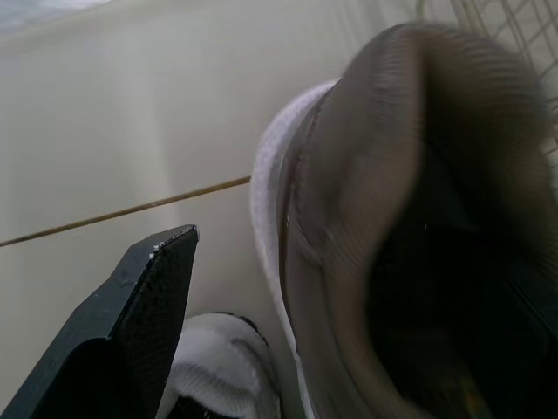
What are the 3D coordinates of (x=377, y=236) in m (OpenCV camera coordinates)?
(0.018, 0.005, 0.064)

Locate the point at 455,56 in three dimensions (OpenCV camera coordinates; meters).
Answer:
(0.031, -0.027, 0.060)

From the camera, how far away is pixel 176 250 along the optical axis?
0.268 ft

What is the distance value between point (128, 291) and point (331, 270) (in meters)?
0.038

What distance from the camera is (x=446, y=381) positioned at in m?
0.065

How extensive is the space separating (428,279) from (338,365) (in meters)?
0.037

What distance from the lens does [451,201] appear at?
8.3cm

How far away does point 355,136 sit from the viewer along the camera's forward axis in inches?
2.68

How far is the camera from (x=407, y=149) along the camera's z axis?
2.43 inches

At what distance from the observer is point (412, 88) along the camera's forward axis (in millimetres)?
62

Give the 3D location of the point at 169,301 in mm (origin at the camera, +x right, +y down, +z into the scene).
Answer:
(-24, 20, 75)

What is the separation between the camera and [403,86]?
0.062 m

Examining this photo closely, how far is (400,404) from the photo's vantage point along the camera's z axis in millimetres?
61

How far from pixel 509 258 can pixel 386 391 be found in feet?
0.121

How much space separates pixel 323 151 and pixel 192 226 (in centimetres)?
4.3

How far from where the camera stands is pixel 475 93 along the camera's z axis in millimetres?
62
